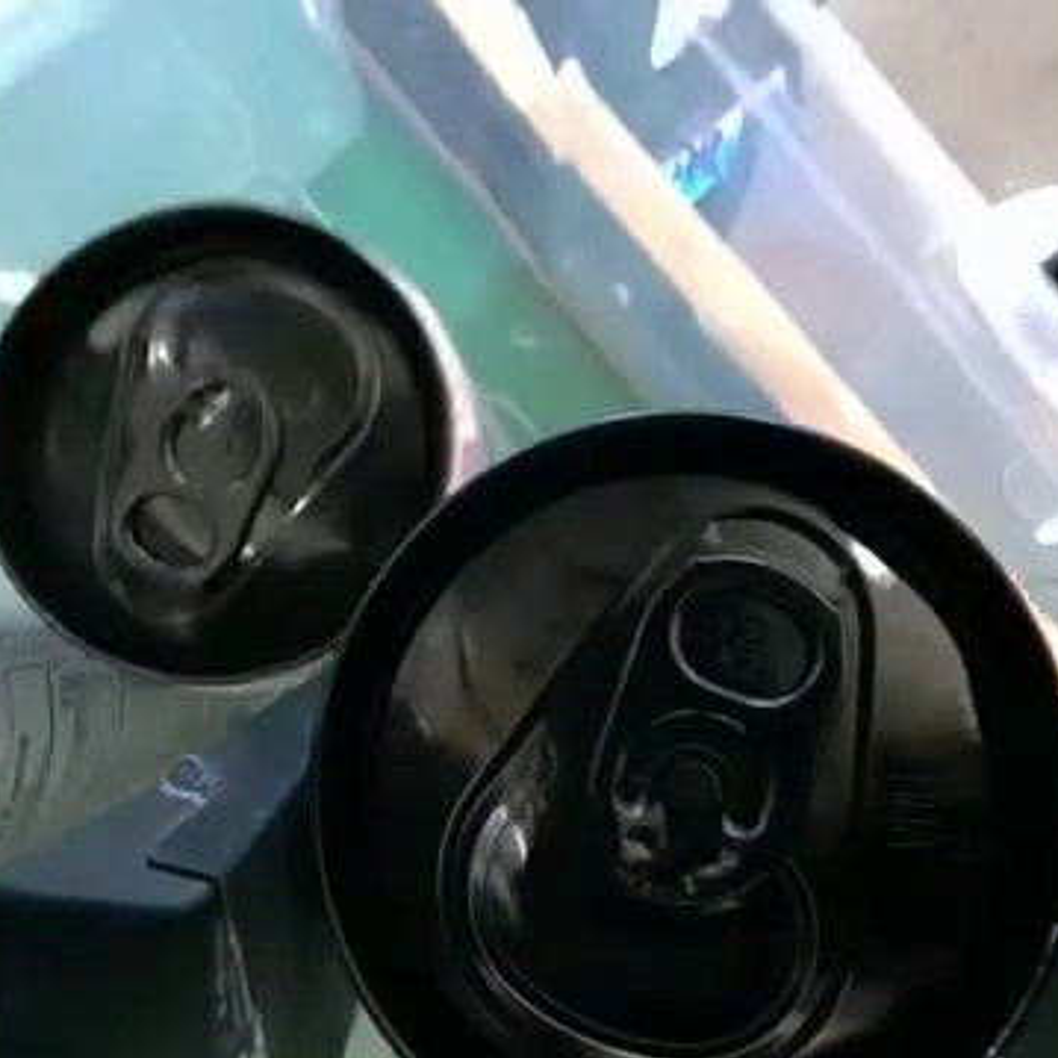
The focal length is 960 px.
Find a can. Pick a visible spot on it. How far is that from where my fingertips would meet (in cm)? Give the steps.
Where the fingertips would meet: pixel (666, 693), depth ~ 10.9 cm
Can: pixel (231, 431), depth ~ 10.6 cm
Forward = object depth - fingertip depth = 10.6 - 10.9 = -0.3 cm
Right of the fingertips ~ -4.9 cm
Down from the fingertips ~ -3.0 cm
Distance = sqrt(forward**2 + right**2 + down**2) = sqrt((-0.3)**2 + (-4.9)**2 + (-3.0)**2) = 5.8 cm
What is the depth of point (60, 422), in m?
0.108
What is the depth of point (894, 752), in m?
0.075
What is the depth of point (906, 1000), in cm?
7.2
